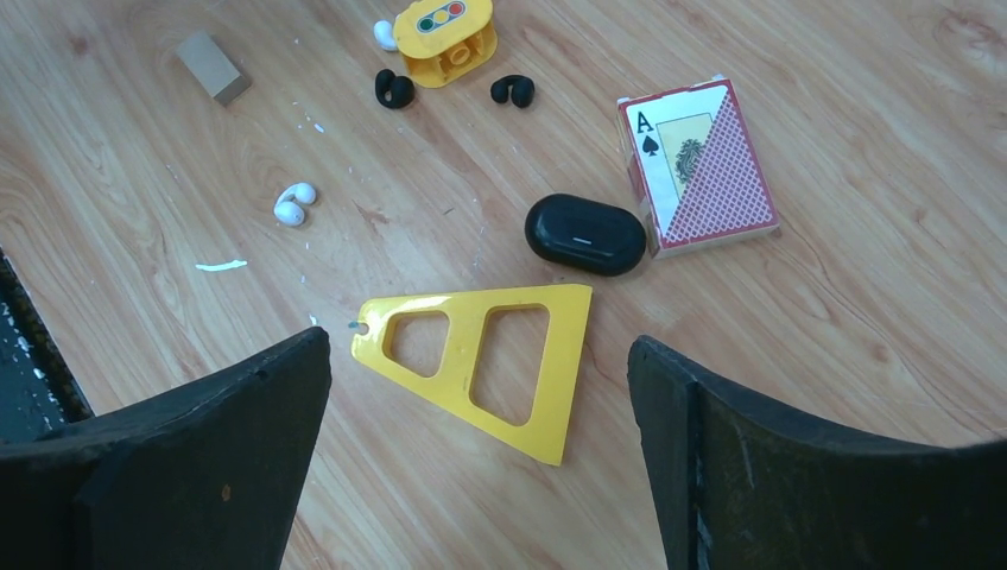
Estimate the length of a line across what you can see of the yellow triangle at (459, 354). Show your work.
Actual span ≈ 12.2 cm
Endpoints: (355, 336), (576, 376)
Apparent span = √((576 − 355)² + (376 − 336)²) = 225 px
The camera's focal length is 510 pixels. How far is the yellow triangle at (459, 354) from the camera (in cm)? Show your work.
Depth = focal length × actual span / apparent span = 510 × 12.2 / 225 = 27.7 cm
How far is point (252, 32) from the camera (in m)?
0.351
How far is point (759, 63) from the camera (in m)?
0.313
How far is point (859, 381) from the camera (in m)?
0.268
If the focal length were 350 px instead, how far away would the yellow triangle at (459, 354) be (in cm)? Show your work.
Depth = focal length × actual span / apparent span = 350 × 12.2 / 225 = 19.0 cm
